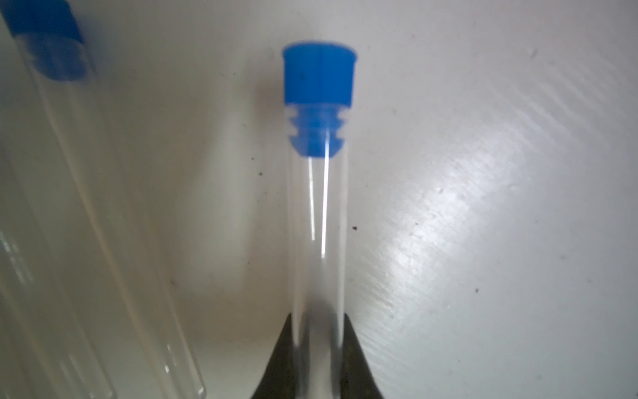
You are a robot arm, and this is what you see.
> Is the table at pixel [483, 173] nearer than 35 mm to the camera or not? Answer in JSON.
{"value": false}
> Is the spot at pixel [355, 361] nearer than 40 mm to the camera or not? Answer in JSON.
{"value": false}
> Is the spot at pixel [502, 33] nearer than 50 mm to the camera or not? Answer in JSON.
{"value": false}
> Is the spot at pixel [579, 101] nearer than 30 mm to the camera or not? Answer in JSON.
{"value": false}
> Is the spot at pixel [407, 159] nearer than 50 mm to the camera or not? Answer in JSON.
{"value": false}
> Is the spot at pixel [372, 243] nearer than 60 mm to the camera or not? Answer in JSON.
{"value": false}
